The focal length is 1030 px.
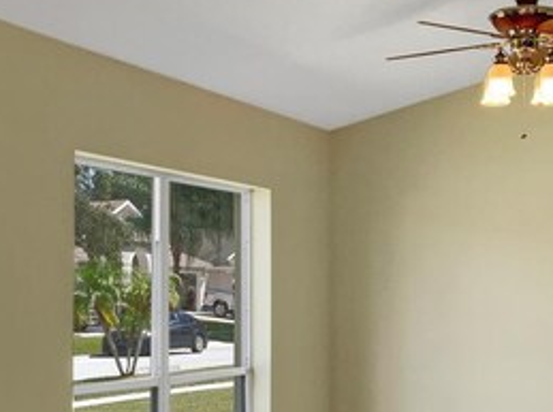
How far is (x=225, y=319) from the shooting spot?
18.2 ft

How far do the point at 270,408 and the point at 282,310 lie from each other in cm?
57

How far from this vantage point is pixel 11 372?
3.85 metres

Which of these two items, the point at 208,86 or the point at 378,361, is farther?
the point at 378,361

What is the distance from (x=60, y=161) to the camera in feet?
13.7

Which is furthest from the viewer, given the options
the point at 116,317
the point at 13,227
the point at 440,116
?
the point at 440,116

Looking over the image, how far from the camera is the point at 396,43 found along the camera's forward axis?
5.04 m

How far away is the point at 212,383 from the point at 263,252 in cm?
83

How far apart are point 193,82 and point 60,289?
1388 millimetres

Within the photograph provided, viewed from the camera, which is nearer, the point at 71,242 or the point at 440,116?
the point at 71,242

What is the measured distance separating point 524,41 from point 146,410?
2387 millimetres

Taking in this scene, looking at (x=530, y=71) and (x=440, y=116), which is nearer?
(x=530, y=71)

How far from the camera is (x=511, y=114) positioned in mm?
5967

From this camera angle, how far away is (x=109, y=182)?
181 inches

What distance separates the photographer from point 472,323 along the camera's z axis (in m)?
5.96

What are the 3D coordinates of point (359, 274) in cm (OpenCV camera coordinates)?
(51, 42, 633)

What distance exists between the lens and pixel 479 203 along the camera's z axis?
5.99 metres

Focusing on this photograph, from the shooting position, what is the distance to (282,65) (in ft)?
16.6

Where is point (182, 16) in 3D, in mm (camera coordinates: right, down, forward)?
(-379, -761, 4197)

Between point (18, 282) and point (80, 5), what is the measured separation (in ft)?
3.51

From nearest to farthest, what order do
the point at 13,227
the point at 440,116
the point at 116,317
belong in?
the point at 13,227 → the point at 116,317 → the point at 440,116

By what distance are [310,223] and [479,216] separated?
39.2 inches

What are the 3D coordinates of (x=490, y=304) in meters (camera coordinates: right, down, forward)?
(1.23, 0.57, 5.92)
